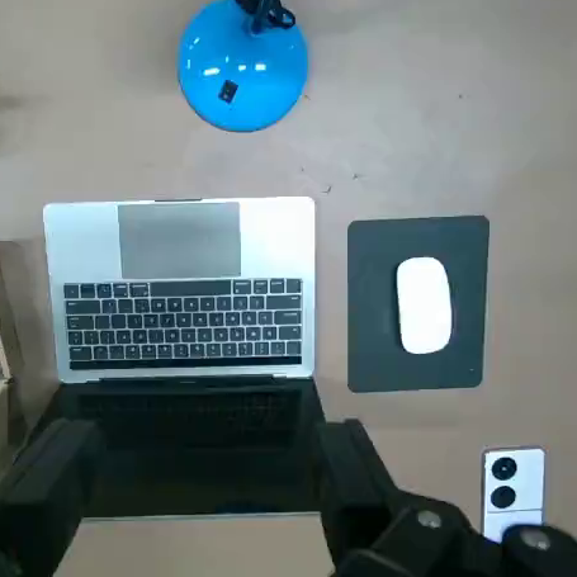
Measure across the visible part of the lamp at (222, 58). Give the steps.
True size ≈ 13.8 cm
Edge pixels: (177, 74), (301, 32)
Apparent size = √((301 - 177)² + (74 - 32)²) = 131 px
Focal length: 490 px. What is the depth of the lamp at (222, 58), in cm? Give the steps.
Distance from the camera = focal length · true size / apparent size = 490 · 13.8 / 131 = 51.6 cm
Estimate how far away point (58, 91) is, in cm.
53.2
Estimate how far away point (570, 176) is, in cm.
55.0
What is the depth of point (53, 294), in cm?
56.7
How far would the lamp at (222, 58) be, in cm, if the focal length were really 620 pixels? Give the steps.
Distance from the camera = focal length · true size / apparent size = 620 · 13.8 / 131 = 65.3 cm
